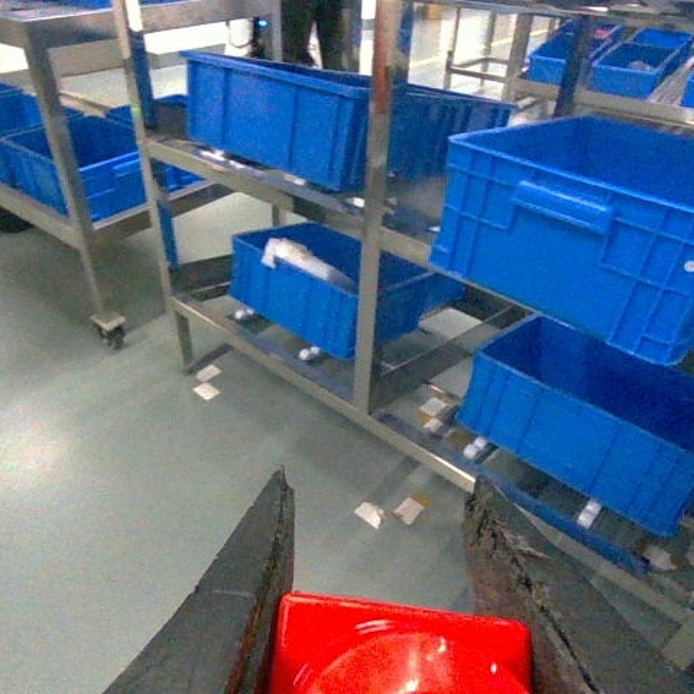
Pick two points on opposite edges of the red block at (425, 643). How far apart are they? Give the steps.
True span ≈ 3.3 cm
Endpoints: (276, 643), (529, 643)
Apparent span = 529 - 276 = 253 px
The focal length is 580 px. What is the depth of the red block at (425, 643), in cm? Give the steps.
Distance from the camera = focal length × true span / apparent span = 580 × 3.3 / 253 = 7.6 cm
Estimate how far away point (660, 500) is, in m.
0.954
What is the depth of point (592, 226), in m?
0.584
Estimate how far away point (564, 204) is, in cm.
59.6
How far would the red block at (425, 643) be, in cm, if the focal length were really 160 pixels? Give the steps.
Distance from the camera = focal length × true span / apparent span = 160 × 3.3 / 253 = 2.1 cm
